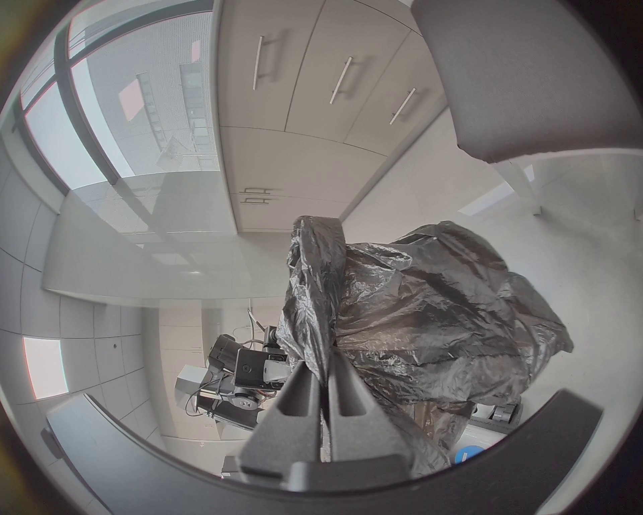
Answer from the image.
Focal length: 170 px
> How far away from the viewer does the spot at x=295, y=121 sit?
47.4 cm
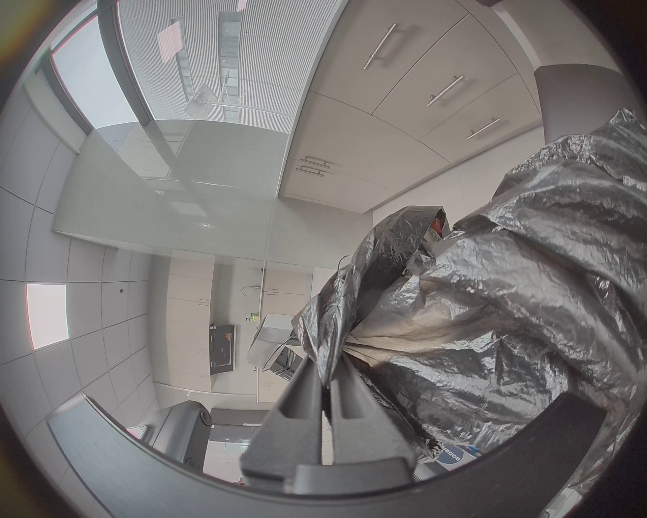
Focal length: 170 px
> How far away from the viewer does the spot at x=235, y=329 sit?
263.1 cm
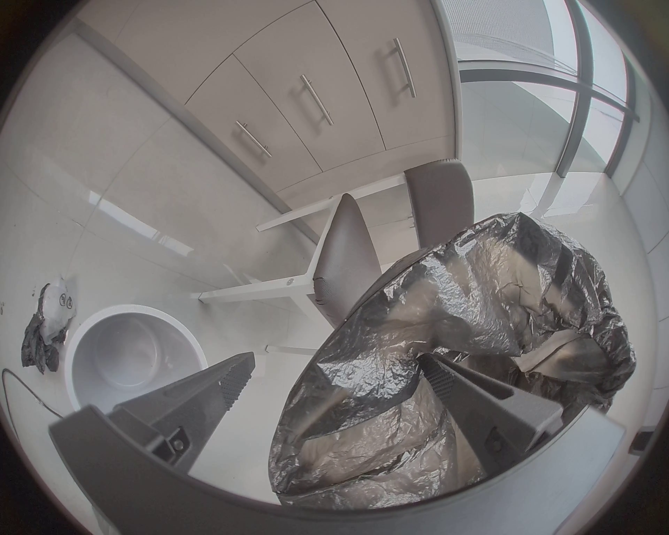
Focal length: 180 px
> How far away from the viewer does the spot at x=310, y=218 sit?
82.5 cm
